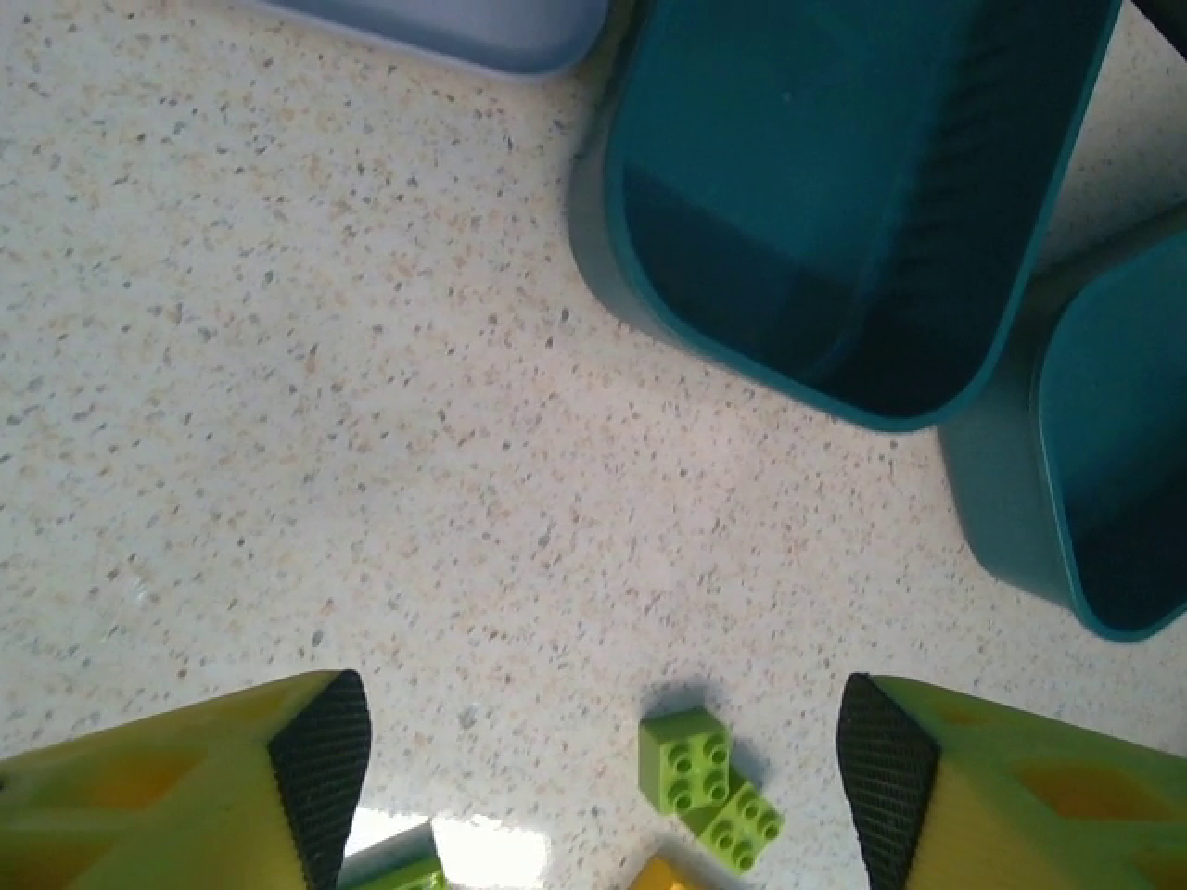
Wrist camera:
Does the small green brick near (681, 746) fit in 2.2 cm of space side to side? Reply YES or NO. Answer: NO
